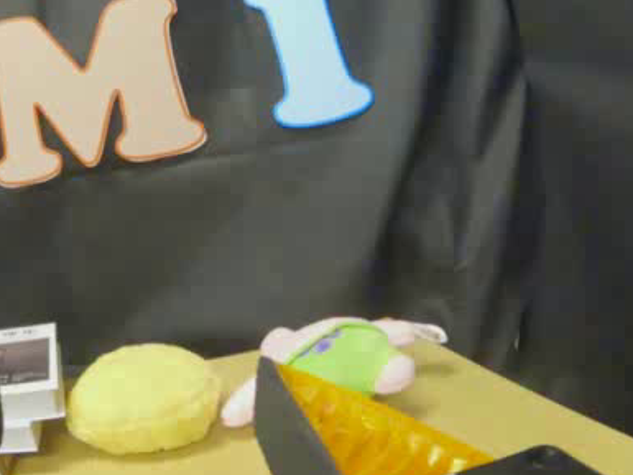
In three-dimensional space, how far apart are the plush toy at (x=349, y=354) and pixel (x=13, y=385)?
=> 32.5 cm
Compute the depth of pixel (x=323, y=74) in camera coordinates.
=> 91.2 cm
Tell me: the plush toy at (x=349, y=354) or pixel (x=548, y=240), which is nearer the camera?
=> the plush toy at (x=349, y=354)
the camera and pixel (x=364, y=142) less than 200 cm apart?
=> yes
